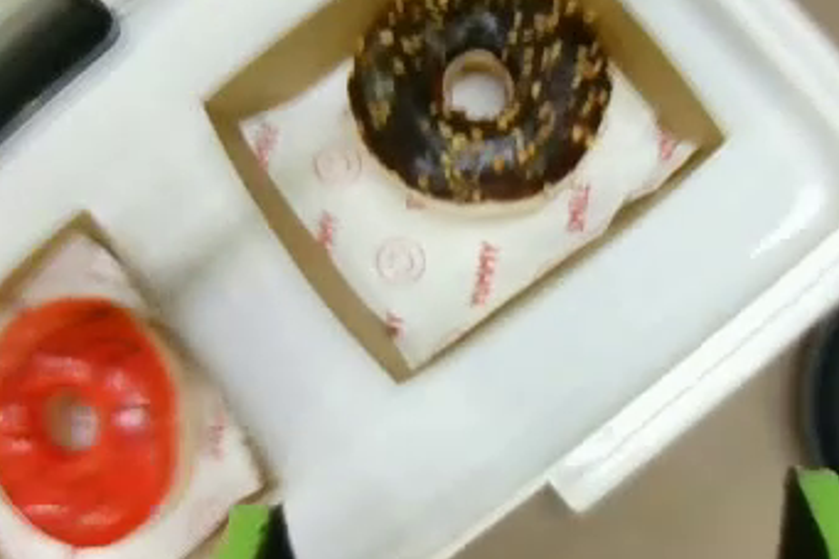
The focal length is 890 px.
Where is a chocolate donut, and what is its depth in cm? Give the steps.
Position in the image: (517, 30)
Edge pixels: (353, 74), (610, 103)
Span in pixels = √((610 - 353)² + (103 - 74)²) = 259 px
Real span ≈ 9.1 cm
Depth = focal length · real span / span in pixels = 890 · 9.1 / 259 = 31.3 cm
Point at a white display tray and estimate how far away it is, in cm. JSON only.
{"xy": [594, 375], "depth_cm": 31.7}
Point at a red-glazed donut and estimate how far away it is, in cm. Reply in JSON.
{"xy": [79, 402], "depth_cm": 29.9}
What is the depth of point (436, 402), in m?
0.321
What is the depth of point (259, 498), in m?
0.312
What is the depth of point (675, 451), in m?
0.314
